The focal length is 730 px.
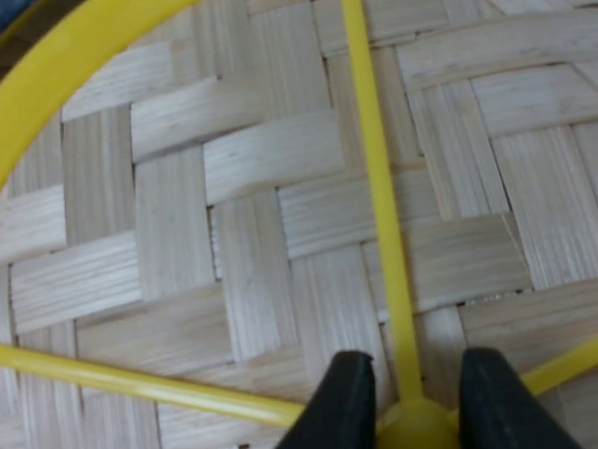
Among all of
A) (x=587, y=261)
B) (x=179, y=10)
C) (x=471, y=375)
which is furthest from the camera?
(x=179, y=10)

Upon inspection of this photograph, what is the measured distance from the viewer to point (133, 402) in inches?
5.66

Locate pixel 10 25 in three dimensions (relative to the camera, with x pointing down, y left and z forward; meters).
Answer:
(-0.048, 0.068, 0.186)

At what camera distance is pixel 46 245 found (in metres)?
0.162

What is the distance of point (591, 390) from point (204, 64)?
0.100 metres

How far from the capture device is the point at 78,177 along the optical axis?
16.2 centimetres

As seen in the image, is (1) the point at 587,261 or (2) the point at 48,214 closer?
(1) the point at 587,261

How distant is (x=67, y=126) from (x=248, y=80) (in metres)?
0.042

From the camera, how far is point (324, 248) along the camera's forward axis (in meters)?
0.141

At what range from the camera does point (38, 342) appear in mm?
157

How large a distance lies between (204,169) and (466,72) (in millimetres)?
56

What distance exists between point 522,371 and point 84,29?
11.8cm

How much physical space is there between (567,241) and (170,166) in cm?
8.0

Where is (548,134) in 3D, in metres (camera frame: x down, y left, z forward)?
(-0.018, -0.048, 0.139)

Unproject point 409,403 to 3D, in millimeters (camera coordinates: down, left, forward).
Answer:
(29, -18, 118)

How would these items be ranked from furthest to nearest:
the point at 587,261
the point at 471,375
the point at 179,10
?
the point at 179,10
the point at 587,261
the point at 471,375

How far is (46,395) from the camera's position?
0.495 ft

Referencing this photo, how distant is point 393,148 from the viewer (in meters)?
0.144

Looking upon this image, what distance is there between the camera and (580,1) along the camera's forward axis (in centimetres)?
14.9

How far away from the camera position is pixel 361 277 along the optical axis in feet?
0.456

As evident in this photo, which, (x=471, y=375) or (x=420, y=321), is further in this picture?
(x=420, y=321)

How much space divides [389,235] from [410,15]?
0.048 metres

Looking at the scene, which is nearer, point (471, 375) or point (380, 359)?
point (471, 375)
